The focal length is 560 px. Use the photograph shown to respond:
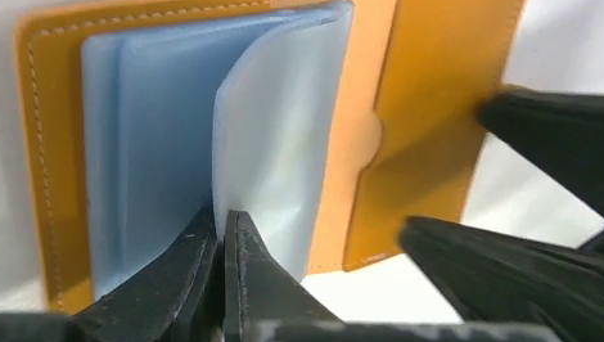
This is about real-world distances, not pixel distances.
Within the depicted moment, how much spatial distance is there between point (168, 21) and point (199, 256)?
2.03 inches

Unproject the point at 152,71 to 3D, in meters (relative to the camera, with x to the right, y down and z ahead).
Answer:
(-0.032, -0.021, 0.114)

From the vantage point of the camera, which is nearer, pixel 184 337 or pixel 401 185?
pixel 184 337

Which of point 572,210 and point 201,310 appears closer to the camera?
point 201,310

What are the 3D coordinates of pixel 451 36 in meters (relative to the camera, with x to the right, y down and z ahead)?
(0.046, -0.042, 0.179)

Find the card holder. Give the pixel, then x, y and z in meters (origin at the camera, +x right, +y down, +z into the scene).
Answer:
(438, 61), at (0.043, -0.035, 0.181)

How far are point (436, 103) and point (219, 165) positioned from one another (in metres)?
0.095

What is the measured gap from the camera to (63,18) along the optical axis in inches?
4.11

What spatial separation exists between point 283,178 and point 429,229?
0.140 ft

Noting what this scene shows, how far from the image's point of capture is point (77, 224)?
0.424 ft

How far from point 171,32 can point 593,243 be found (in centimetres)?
35.0

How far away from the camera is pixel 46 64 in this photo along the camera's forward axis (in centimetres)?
10.7

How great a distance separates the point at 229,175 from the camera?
0.429 ft

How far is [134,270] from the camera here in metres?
0.137

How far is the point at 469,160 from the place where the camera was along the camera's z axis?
0.732ft

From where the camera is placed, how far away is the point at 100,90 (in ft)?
0.367

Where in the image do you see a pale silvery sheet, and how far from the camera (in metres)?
(280,131), 0.145 metres

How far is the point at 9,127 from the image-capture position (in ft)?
0.368

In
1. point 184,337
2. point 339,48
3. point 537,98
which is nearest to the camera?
point 184,337
